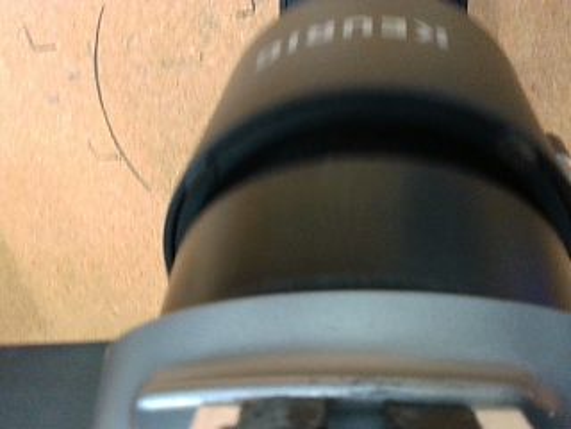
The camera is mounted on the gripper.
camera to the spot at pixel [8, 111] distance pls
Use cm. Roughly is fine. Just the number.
47

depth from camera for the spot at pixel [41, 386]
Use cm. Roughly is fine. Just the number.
60

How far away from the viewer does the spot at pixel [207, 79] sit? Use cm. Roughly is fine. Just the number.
43

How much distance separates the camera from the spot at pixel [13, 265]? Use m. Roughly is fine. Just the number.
0.58

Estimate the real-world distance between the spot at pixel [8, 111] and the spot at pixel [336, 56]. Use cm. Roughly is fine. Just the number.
41

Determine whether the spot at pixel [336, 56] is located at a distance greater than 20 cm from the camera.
nope

